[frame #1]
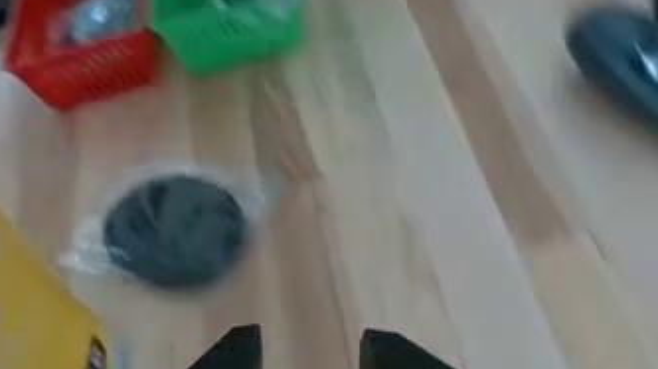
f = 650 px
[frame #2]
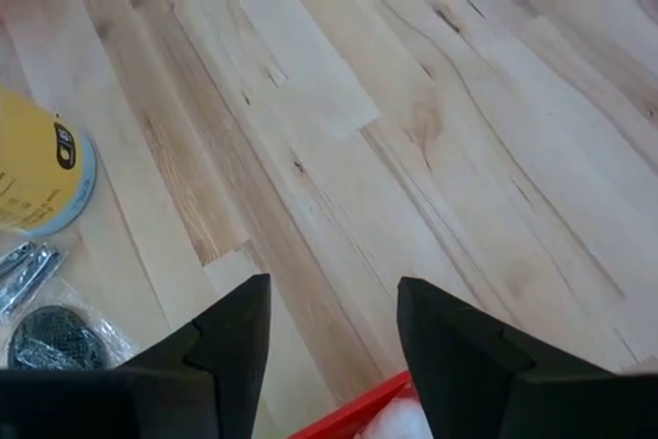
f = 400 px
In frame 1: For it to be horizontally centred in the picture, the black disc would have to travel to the right.
